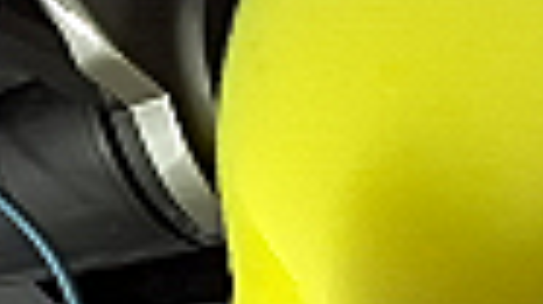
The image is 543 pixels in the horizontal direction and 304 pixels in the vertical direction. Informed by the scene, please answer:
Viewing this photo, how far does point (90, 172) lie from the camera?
0.19 m

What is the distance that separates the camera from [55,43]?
5.94 inches

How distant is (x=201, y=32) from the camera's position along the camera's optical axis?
177 millimetres

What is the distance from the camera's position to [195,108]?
0.17 meters

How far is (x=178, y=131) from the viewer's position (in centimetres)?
16.9

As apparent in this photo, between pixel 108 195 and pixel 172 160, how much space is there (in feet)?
0.11

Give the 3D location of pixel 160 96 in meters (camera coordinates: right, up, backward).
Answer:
(-0.035, 0.018, -0.166)

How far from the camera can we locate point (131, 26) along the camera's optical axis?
0.523 feet

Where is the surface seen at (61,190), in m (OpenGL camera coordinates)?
(-0.077, -0.014, -0.194)

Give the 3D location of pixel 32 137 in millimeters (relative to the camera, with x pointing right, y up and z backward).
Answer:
(-88, 6, -194)

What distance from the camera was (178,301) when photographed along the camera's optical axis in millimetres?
289

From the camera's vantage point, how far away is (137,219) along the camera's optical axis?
192mm

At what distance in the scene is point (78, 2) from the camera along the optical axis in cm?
14.8

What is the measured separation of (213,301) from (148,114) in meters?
0.14
